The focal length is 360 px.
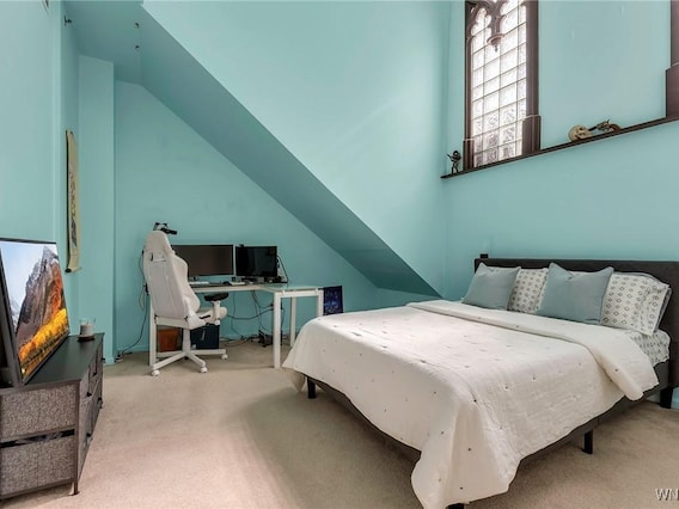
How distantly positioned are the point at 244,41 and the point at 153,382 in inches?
116

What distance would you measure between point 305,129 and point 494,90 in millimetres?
2115

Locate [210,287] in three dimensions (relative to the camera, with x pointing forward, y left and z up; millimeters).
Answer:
(3700, 1301, -334)

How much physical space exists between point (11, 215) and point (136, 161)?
2.49 metres

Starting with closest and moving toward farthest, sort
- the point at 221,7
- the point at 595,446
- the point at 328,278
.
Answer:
the point at 595,446, the point at 221,7, the point at 328,278

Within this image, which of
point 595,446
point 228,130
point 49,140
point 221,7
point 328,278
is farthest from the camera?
point 328,278

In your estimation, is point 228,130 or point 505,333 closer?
point 505,333

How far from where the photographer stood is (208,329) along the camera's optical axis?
3.89 m

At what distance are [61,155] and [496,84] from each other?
4.02m

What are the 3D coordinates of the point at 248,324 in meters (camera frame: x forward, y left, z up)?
(4.54, 1.14, -0.87)

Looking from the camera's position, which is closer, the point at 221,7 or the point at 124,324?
the point at 221,7

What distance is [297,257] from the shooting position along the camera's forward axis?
4801 mm

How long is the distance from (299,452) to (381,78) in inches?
139

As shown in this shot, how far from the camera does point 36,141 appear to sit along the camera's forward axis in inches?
84.8

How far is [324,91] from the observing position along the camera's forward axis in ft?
11.4

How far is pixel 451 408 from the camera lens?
4.43 feet

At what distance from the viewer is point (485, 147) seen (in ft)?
13.1

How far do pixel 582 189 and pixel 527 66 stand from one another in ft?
4.48

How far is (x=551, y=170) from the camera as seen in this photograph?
10.4ft

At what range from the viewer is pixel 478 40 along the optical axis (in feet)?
13.2

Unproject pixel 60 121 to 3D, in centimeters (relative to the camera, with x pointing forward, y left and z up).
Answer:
(264, 200, 96)

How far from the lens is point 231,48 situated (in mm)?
3036

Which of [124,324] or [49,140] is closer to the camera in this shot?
[49,140]
